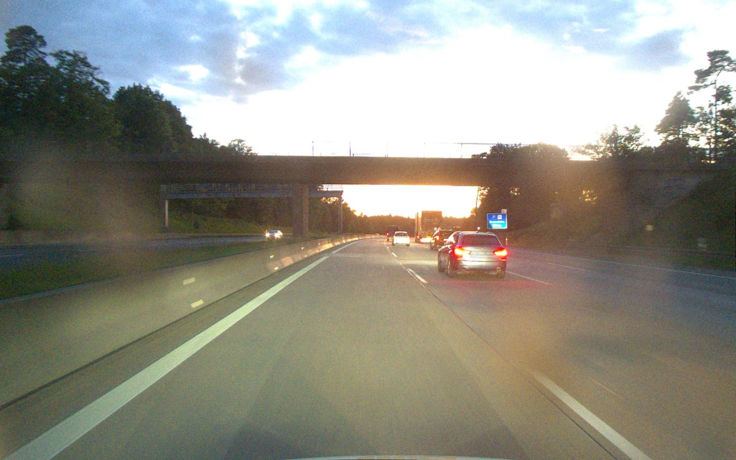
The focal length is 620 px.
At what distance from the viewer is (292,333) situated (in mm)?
8886

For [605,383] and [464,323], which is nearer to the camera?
[605,383]

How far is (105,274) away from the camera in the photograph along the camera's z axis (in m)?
8.32

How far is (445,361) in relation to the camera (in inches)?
278

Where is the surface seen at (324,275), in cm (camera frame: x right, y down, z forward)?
(-157, 149, 1966)

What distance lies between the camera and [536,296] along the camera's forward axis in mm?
14264

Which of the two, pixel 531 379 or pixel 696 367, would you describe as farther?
pixel 696 367

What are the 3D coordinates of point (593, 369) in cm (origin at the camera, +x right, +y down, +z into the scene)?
(243, 151, 685)

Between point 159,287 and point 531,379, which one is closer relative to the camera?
point 531,379

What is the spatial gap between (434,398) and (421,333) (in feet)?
11.4

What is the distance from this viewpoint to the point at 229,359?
23.2 feet

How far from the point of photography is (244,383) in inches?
235

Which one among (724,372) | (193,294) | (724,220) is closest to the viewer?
(724,372)

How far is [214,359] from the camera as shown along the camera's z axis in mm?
7025

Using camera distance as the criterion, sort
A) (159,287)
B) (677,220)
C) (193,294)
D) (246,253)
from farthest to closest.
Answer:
(677,220)
(246,253)
(193,294)
(159,287)

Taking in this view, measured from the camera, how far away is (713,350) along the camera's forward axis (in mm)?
8010

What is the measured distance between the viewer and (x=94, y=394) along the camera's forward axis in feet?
17.9

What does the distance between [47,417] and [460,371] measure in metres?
3.91

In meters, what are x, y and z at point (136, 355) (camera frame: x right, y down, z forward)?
(-2.75, 1.42, 7.17)

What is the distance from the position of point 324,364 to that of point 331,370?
0.27 metres

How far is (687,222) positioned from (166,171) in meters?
35.8

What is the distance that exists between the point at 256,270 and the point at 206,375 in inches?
465

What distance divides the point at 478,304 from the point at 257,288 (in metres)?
5.58
